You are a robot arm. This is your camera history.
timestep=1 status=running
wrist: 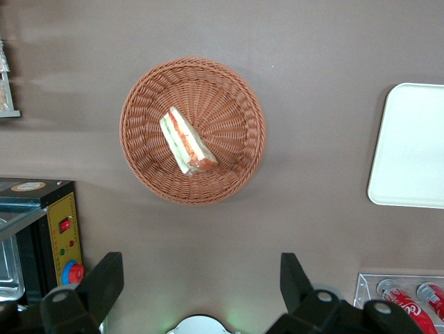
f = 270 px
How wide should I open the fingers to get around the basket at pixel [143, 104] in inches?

11.4 inches.

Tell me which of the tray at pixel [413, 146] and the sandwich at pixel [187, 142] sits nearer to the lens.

The sandwich.

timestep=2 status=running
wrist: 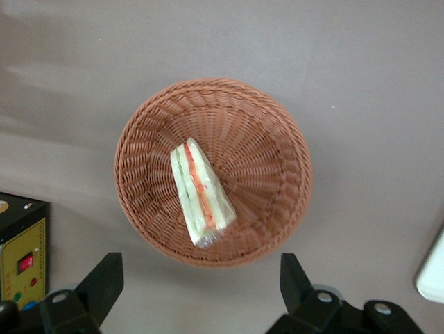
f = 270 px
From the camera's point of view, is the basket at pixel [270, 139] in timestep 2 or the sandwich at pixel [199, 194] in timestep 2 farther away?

The basket.

